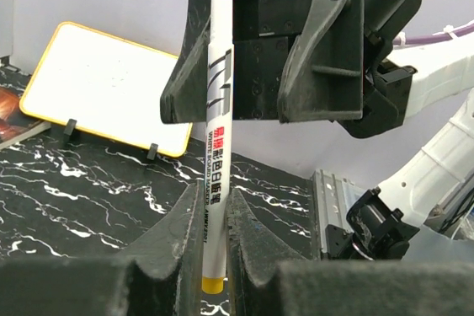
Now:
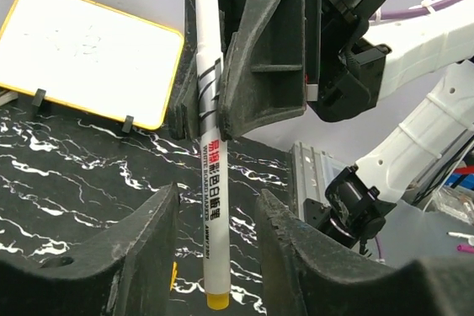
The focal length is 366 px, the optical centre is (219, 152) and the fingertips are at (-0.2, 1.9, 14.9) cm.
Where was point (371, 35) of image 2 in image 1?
[396, 58]
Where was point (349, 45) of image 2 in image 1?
[375, 66]
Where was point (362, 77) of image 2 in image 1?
[389, 94]
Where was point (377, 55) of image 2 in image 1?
[404, 74]
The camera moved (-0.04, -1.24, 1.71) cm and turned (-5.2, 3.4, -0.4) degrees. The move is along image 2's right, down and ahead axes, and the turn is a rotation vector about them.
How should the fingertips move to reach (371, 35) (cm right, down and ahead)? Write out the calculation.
Match in image 1: (396, 58)
Lens distortion: small
Corrected for the turn = (396, 58) rotated by (5.2, -3.4, 0.4) degrees = (375, 26)
Shift in y = 26 - 35 = -9 px, too small to triangulate
Depth: about 32.5 cm
Right of the camera: about 13.6 cm
Down from the camera: about -10.5 cm
From the fingertips = (right, down, depth) - fingertips = (13.6, -10.5, 32.5) - (-0.2, 1.9, 14.9) = (13.8, -12.4, 17.6) cm
Between the fingers? no
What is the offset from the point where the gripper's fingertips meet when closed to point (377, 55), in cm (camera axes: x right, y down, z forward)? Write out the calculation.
Match in image 1: (404, 74)
Lens distortion: too large to triangulate
Depth: about 30.3 cm
Right of the camera = (x - centre x) * depth / focal length = (377 - 219) * 30.3 / 366 = 13.1 cm
Down from the camera = (y - centre y) * depth / focal length = (55 - 152) * 30.3 / 366 = -8.0 cm
From the fingertips = (right, down, depth) - fingertips = (13.1, -8.0, 30.3) - (-0.2, 1.9, 14.9) = (13.3, -9.9, 15.4) cm
Between the fingers? no
